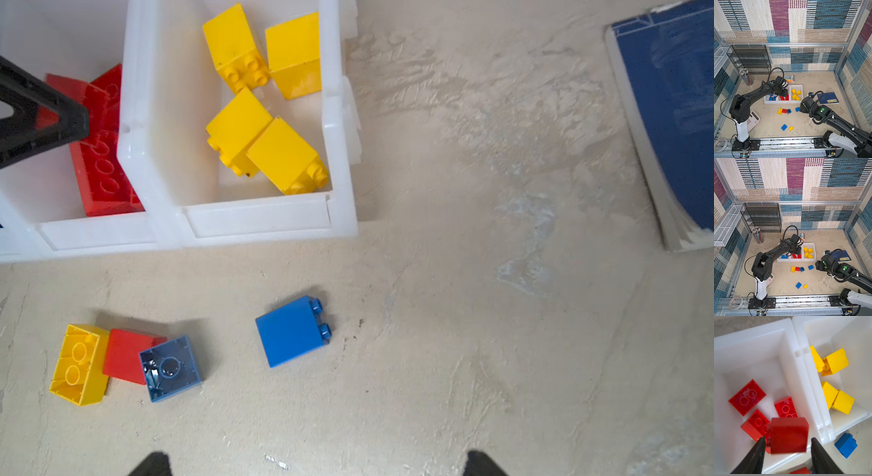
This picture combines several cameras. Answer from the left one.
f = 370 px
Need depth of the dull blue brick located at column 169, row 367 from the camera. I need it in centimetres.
Around 24.7 cm
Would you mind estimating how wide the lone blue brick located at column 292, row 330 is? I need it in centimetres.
Around 4.2 cm
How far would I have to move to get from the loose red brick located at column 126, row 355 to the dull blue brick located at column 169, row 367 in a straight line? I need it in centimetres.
Around 4.4 cm
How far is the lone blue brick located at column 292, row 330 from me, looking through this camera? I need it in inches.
Around 9.3 in
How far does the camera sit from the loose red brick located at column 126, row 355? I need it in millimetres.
Around 266 mm
